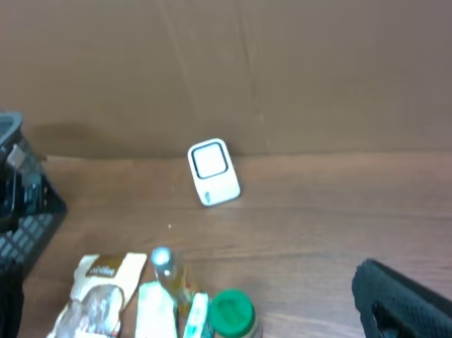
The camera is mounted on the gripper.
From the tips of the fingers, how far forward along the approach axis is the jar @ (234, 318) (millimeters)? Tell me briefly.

Along the gripper's pointing direction, the jar @ (234, 318) lies ahead of the fingertips by 254 mm.

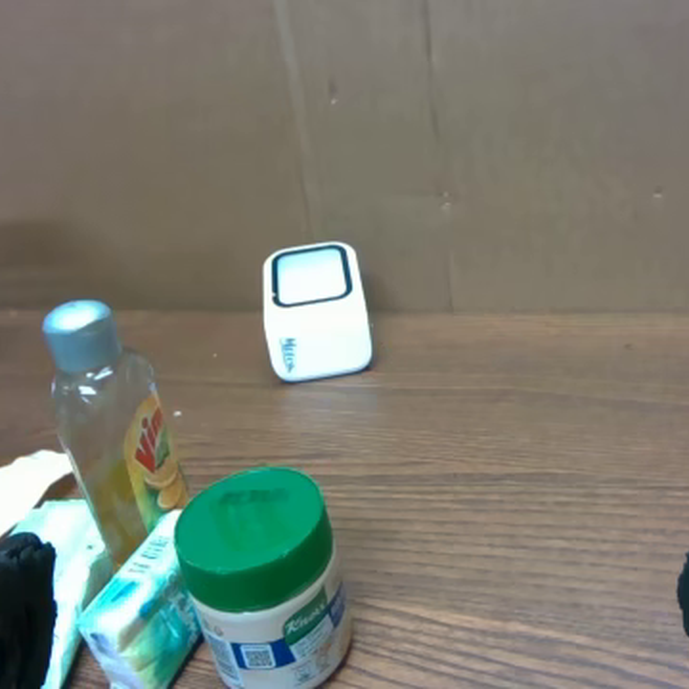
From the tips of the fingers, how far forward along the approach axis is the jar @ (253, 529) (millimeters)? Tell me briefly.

Along the gripper's pointing direction, the jar @ (253, 529) lies ahead of the fingertips by 135 mm.

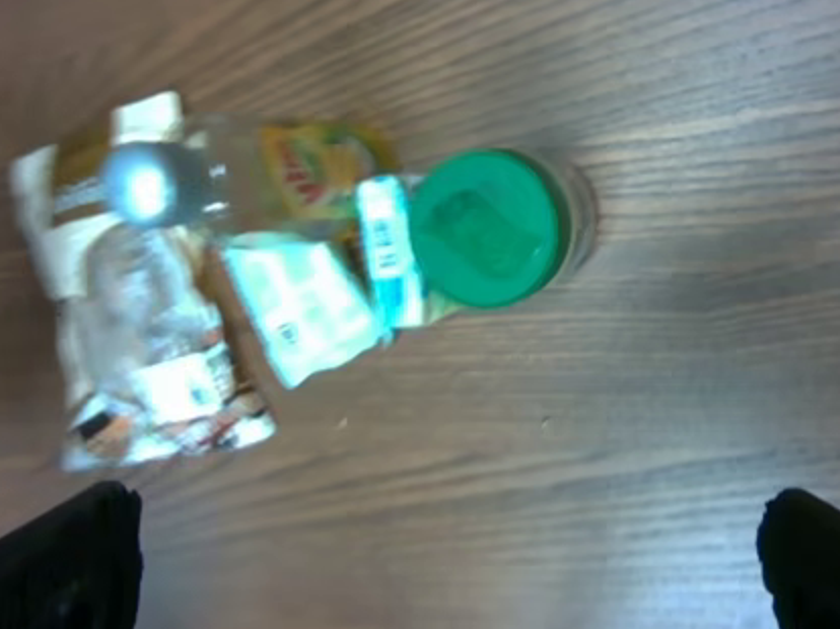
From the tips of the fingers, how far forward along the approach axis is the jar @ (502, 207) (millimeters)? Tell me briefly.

Along the gripper's pointing direction, the jar @ (502, 207) lies ahead of the fingertips by 181 mm.

